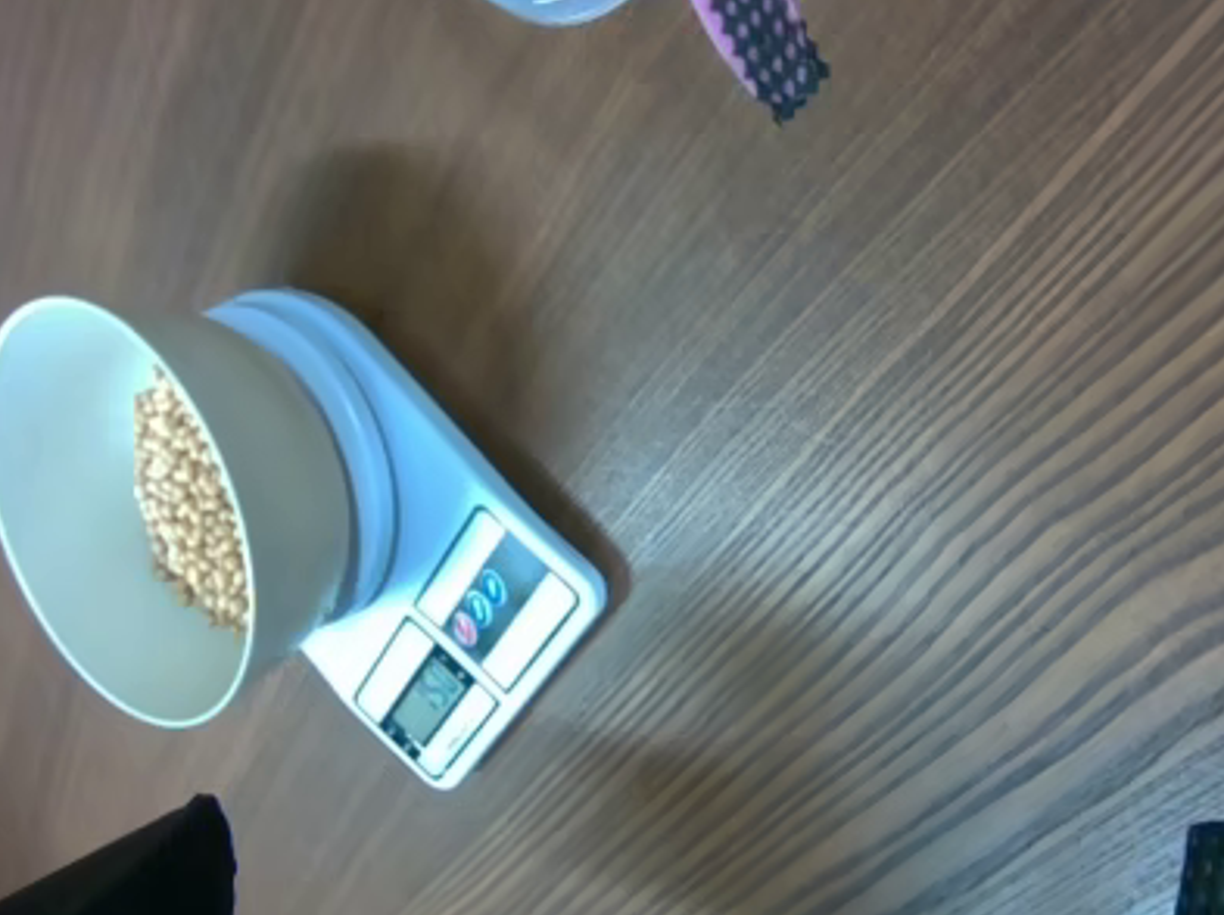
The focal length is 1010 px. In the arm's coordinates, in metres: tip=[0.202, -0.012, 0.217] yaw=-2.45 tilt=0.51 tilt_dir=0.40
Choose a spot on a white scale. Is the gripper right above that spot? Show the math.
White scale: pixel (471, 602)
Where the gripper would land: (1103, 418)
Error right in the image ~ -0.232 m
Error up in the image ~ -0.099 m
Image right, in the arm's axes = (cos(yaw), sin(yaw)) = (cos(-2.45), sin(-2.45)) = (-0.770, -0.638)
Image up, in the arm's axes = (-sin(yaw), cos(yaw)) = (0.638, -0.770)
Move = error right * image right + error up * image up = -0.232 * (-0.770, -0.638) + (-0.099) * (0.638, -0.770) = (0.115, 0.224) m
Target = tip + move = (0.202, -0.012) + (0.115, 0.224) = (0.317, 0.212) m
Length of the move = sqrt(0.115**2 + 0.224**2) = 0.252 m
Lined up (within 0.02 m)? 0.252 >= 0.02, so no
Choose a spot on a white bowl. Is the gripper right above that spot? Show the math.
White bowl: pixel (70, 359)
Where the gripper would land: (1103, 418)
Error right in the image ~ -0.379 m
Error up in the image ~ -0.003 m
Image right, in the arm's axes = (cos(yaw), sin(yaw)) = (cos(-2.45), sin(-2.45)) = (-0.770, -0.638)
Image up, in the arm's axes = (-sin(yaw), cos(yaw)) = (0.638, -0.770)
Move = error right * image right + error up * image up = -0.379 * (-0.770, -0.638) + (-0.003) * (0.638, -0.770) = (0.290, 0.244) m
Target = tip + move = (0.202, -0.012) + (0.290, 0.244) = (0.492, 0.232) m
Length of the move = sqrt(0.290**2 + 0.244**2) = 0.379 m
Lined up (within 0.02 m)? 0.379 >= 0.02, so no
